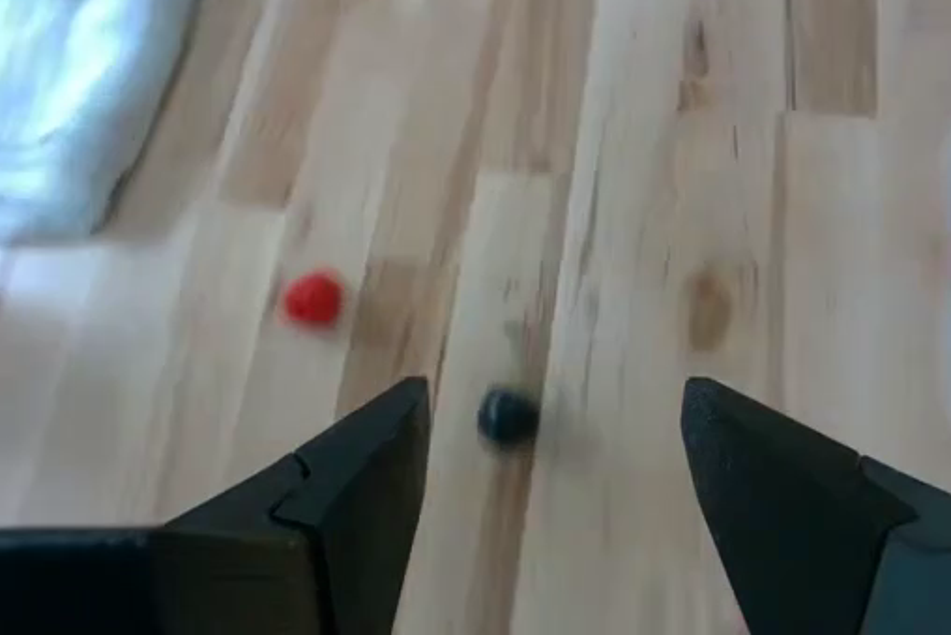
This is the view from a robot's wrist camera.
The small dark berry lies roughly 13cm from the fingertips.
